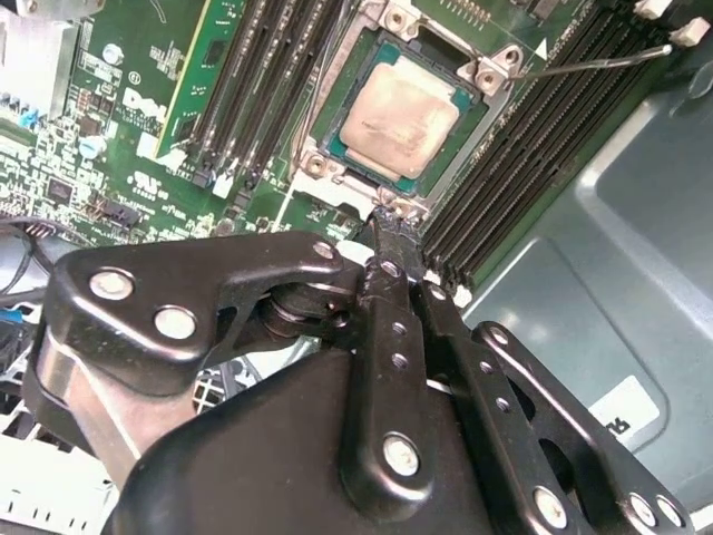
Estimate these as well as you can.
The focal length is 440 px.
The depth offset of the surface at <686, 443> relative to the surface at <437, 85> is -6.2 cm.
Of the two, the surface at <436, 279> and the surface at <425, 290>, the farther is the surface at <436, 279>.
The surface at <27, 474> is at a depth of 21.8 cm.
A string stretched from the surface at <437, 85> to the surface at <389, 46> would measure 2.6 cm.
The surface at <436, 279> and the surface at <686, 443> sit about 12.5 cm from each other.
